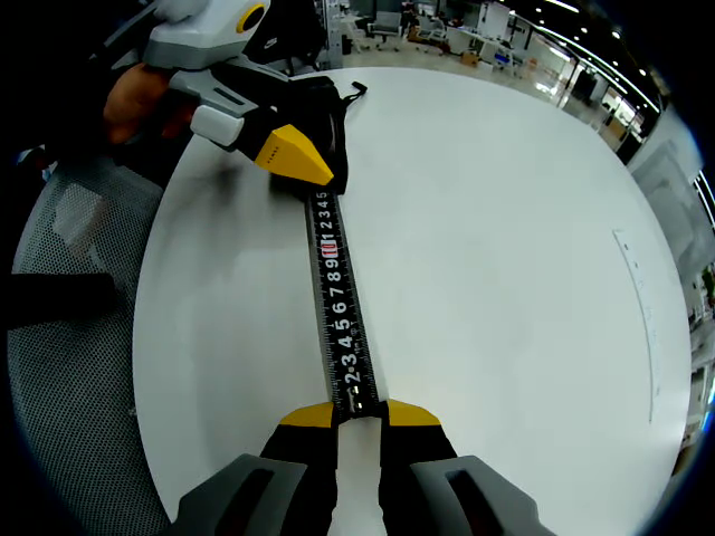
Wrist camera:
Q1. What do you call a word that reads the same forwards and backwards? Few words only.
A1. A palindrome

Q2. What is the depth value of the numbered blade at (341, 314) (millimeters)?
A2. 124 mm.

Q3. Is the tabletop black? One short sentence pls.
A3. No, the tabletop is white.

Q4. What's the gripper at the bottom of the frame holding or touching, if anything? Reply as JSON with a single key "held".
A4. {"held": "end of a black measuring tape"}

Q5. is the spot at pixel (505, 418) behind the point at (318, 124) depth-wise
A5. No.

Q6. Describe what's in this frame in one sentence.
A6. A wrist-camera view of a white tabletop where a black tape with white numbers is stretched out between two yellow-tipped grippers, with an office in the background.

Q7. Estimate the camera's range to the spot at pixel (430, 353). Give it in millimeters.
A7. 130 mm.

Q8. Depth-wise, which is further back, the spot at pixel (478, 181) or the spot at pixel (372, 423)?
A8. The spot at pixel (478, 181).

